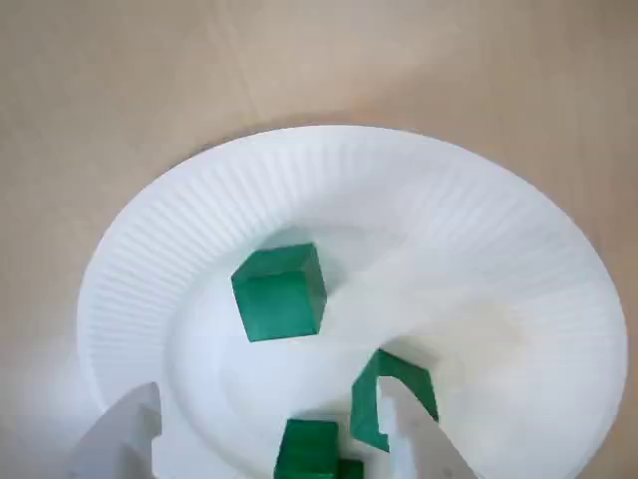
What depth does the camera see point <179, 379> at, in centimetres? 15.4cm
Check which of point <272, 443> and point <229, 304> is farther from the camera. point <272, 443>
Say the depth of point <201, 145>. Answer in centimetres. 12.4cm
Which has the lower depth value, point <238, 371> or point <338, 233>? point <338, 233>
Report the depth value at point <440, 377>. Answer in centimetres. 14.4cm
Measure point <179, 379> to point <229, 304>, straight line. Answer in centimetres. 4.5cm
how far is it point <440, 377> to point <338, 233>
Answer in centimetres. 7.6cm
